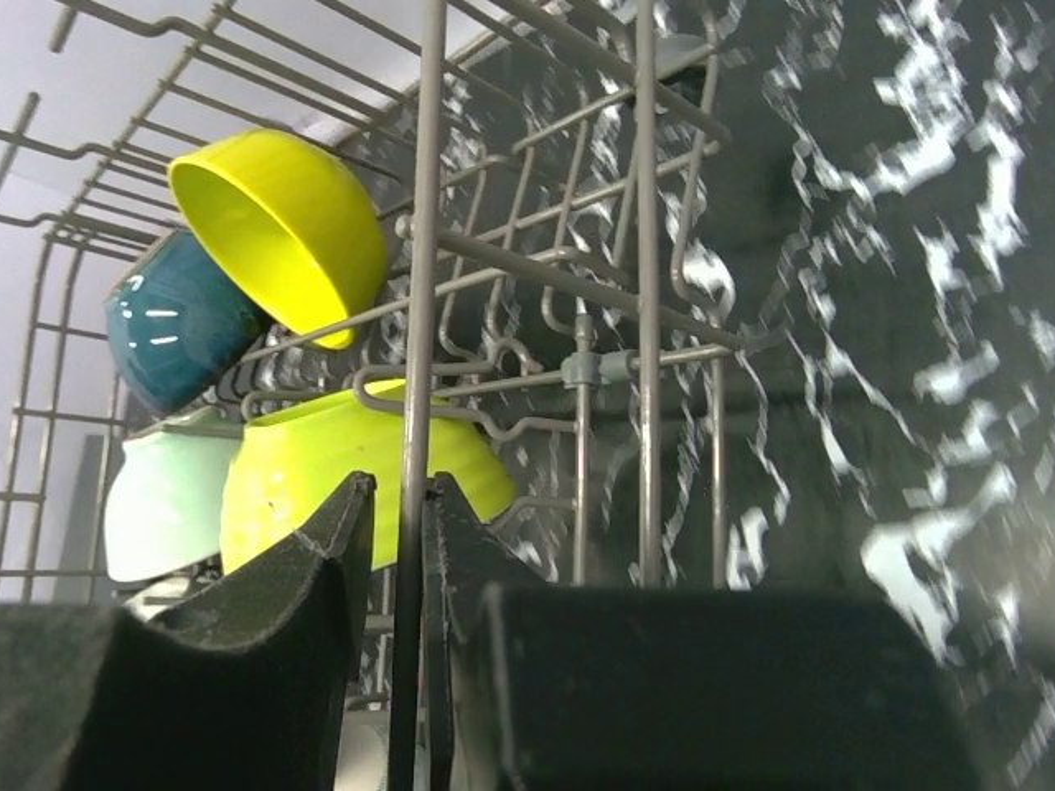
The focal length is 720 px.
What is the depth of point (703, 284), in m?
0.299
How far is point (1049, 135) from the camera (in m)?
0.214
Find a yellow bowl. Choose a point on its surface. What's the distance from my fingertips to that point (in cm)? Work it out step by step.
Where the fingertips would meet: at (390, 487), depth ~ 14.9 cm
Yellow bowl: at (274, 201), depth ~ 29.3 cm
Forward = object depth - fingertip depth = 29.3 - 14.9 = 14.4 cm
Right of the fingertips ~ -5.5 cm
Down from the fingertips ~ -10.0 cm
Distance = sqrt(forward**2 + right**2 + down**2) = sqrt(14.4**2 + (-5.5)**2 + (-10.0)**2) = 18.4 cm
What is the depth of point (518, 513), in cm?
35.1
